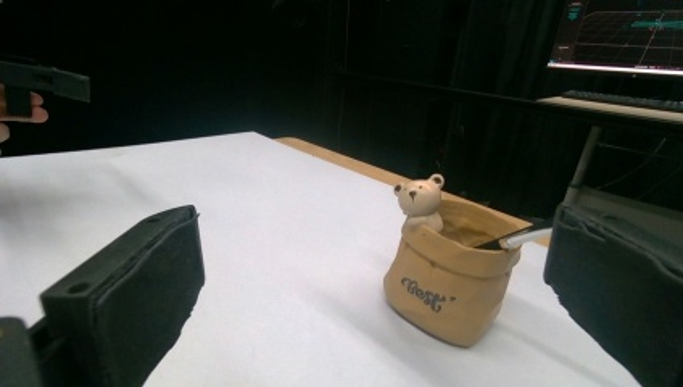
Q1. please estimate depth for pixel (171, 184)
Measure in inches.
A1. Close to 17.8in.

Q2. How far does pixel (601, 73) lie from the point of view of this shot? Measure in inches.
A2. 52.6in or so.

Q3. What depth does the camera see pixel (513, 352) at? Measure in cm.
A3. Somewhere near 23.5cm.

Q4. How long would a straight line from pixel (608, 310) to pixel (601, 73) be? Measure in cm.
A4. ~165.5cm

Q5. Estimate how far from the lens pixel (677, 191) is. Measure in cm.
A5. Estimated at 144.2cm.

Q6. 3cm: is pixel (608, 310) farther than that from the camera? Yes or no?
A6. Yes

